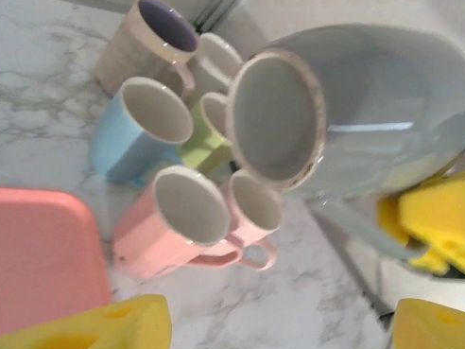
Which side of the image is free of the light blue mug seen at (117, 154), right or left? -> right
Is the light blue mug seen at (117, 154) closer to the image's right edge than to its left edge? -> no
